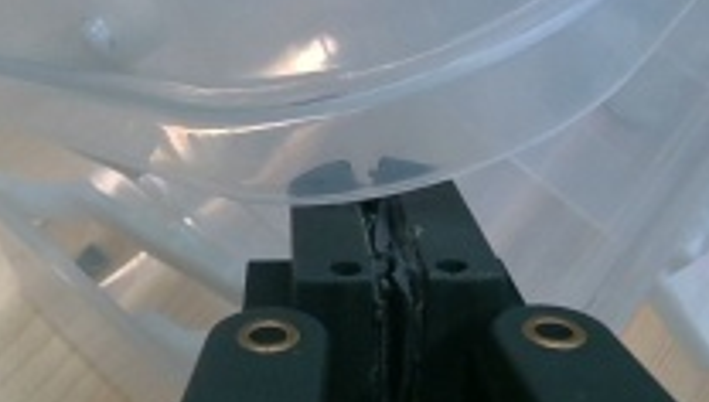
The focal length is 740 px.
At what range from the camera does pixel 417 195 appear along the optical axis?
0.12 meters

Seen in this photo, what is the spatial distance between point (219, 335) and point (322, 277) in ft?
0.05

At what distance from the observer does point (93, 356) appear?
0.26 m

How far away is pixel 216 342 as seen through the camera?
7.8 cm

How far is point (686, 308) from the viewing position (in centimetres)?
23.9

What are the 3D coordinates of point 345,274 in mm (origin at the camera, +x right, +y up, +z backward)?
(-1, -9, -93)

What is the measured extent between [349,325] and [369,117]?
1.94 inches

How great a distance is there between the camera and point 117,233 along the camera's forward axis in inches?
11.36

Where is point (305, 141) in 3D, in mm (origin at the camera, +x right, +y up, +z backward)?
(-9, 10, -124)

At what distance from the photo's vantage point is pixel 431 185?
4.89 inches

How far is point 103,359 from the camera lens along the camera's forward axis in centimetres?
26.0

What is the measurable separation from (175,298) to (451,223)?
0.20 m

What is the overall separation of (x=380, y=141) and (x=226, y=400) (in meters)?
0.07

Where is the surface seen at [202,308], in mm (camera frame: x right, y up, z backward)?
(-59, -42, -284)

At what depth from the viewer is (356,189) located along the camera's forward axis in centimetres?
12.2

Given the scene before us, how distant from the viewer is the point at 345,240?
98 mm
